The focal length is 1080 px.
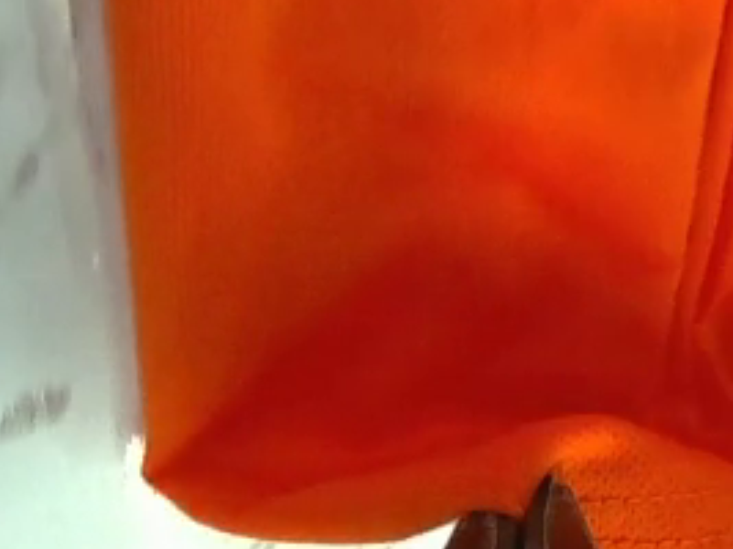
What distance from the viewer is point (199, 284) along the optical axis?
0.159 m

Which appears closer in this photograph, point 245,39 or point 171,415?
point 245,39

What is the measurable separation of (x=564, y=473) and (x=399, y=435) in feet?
0.144

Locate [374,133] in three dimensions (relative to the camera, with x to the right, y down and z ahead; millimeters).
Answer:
(2, -21, 165)

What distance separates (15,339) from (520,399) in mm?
87

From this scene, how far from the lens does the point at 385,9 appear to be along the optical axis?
15.6cm

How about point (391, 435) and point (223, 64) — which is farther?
point (391, 435)

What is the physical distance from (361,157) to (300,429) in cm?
4.5

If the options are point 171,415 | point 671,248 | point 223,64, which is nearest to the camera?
point 223,64

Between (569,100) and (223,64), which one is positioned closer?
(223,64)

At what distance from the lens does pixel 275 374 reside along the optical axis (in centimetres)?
17.2

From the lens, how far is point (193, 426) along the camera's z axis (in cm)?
17.1

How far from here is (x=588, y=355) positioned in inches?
7.92

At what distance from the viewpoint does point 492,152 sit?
0.177m

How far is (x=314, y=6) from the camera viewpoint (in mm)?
150

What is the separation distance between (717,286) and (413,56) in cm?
8.9

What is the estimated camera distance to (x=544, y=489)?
0.450ft

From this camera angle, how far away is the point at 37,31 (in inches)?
5.34

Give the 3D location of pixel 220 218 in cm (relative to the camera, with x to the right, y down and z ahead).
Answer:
(-2.0, -0.8, 15.6)

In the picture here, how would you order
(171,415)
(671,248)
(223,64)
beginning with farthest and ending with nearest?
(671,248), (171,415), (223,64)

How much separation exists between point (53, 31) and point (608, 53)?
8.8 cm

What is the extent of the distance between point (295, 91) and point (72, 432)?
0.060 m

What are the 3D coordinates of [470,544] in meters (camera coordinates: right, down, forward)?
(0.011, 0.029, 0.115)
